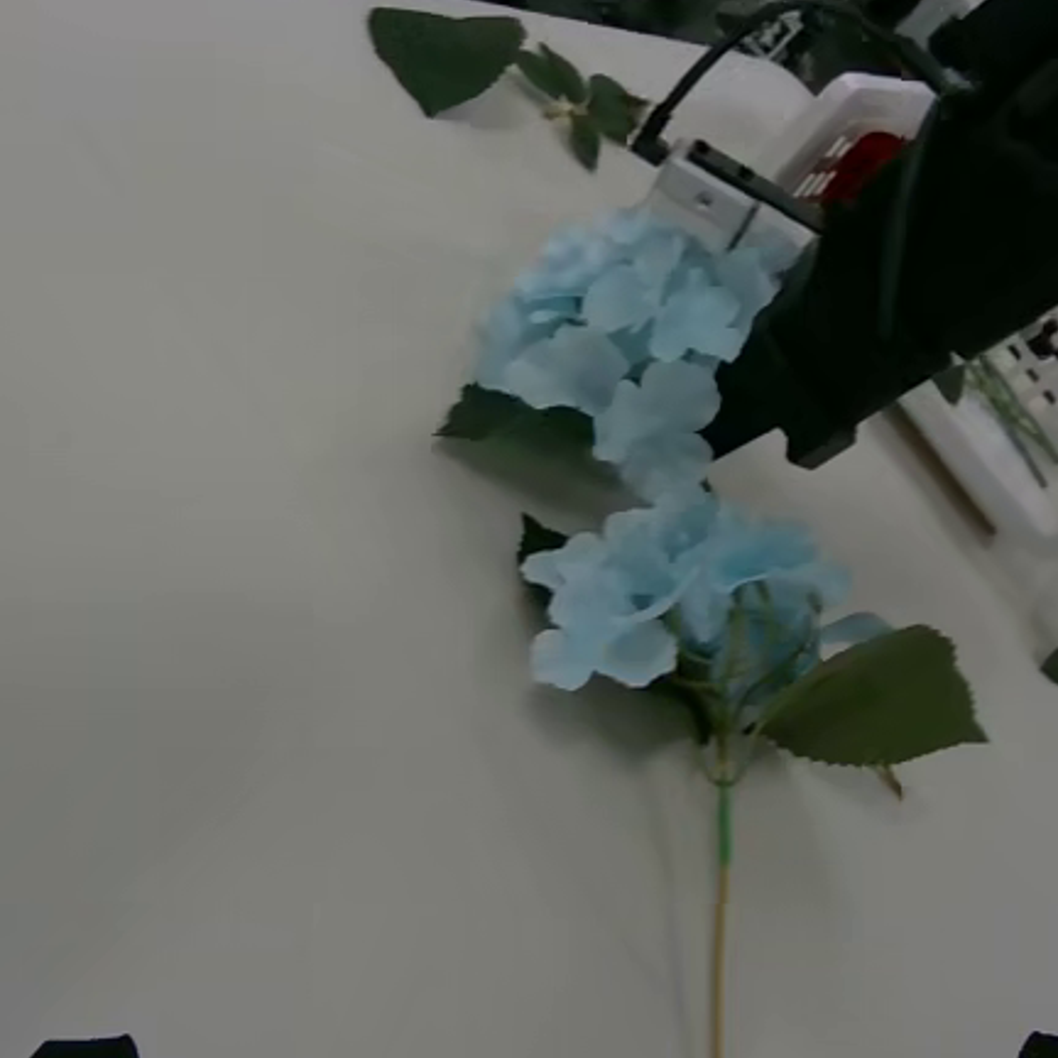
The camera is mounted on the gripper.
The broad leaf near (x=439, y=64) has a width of 6.7 cm.
